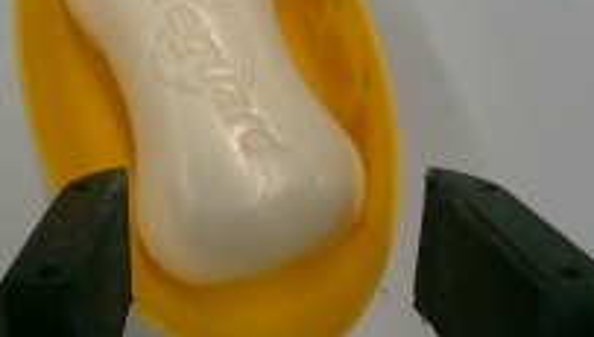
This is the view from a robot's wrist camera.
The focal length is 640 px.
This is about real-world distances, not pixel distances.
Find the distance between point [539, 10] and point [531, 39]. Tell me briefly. Around 1.1 cm.
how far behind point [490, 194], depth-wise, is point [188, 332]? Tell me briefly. Looks like 3.6 cm.
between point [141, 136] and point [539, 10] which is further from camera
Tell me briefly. The farther one is point [539, 10].
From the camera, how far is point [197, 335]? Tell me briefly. It's roughly 12.9 cm from the lens.
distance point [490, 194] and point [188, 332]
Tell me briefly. Around 6.8 cm, point to point.
